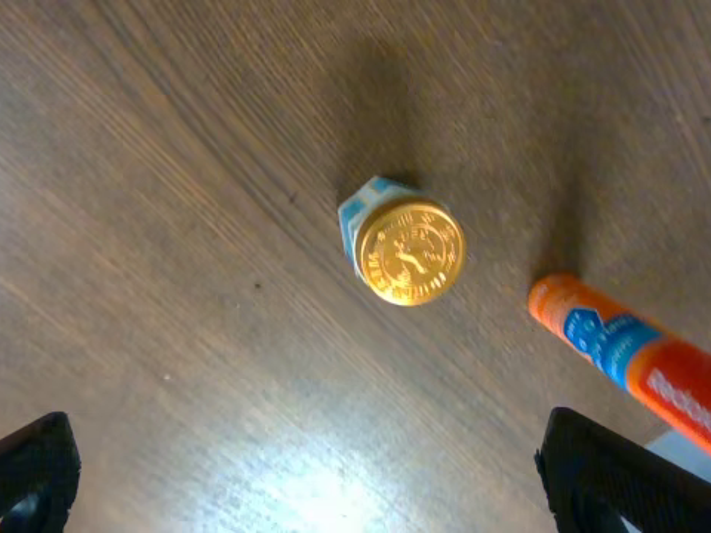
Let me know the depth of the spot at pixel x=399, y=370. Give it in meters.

0.251 meters

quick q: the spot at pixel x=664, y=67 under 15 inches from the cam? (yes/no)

Yes

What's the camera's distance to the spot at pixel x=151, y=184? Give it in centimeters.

20.0 centimeters

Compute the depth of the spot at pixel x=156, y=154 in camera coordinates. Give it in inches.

7.7 inches

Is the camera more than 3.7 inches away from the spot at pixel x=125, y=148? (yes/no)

Yes

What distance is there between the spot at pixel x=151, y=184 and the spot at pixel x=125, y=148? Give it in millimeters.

18 millimeters

